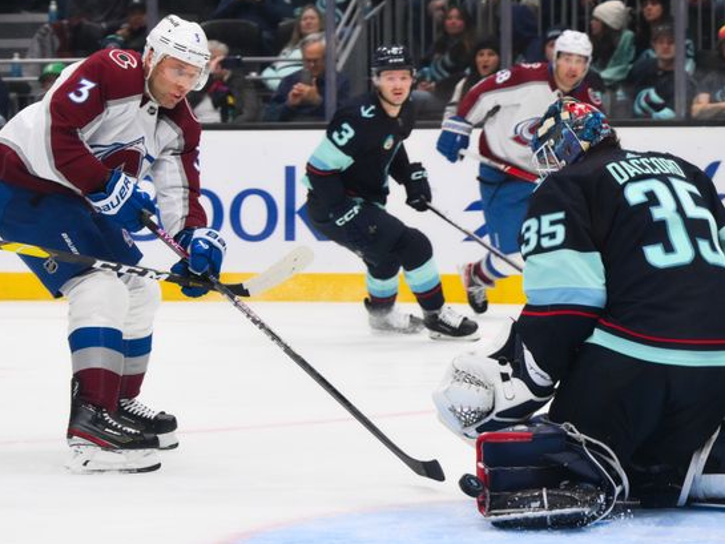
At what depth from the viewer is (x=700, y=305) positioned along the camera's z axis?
6.30 m

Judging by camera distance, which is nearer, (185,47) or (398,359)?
(185,47)

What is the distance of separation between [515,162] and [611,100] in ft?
6.20

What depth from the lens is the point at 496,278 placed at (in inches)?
585

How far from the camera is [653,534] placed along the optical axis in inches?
244

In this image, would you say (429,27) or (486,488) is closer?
(486,488)

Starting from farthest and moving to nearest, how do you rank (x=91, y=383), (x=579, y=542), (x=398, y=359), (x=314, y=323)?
(x=314, y=323) > (x=398, y=359) > (x=91, y=383) > (x=579, y=542)

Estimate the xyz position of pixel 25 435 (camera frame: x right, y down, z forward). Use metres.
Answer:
(-0.87, 0.42, 8.92)

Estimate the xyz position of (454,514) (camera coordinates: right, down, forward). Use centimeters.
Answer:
(18, 47, 668)

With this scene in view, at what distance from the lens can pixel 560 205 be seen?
6.26 meters

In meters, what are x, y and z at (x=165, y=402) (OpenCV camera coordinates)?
(-0.58, 0.38, 10.19)

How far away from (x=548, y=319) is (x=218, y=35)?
454 inches

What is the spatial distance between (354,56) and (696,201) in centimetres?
1076

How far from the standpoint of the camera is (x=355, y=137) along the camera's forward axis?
521 inches

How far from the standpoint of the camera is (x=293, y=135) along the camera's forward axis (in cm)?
1632

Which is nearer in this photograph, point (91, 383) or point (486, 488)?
point (486, 488)

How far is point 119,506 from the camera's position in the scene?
6966 mm

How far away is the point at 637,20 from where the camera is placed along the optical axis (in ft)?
54.2

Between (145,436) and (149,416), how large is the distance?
599 mm

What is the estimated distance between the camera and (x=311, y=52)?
16.8 metres

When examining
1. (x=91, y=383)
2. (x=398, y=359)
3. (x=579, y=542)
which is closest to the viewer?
(x=579, y=542)

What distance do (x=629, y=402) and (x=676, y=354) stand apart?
134mm

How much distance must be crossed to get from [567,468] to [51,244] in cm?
213
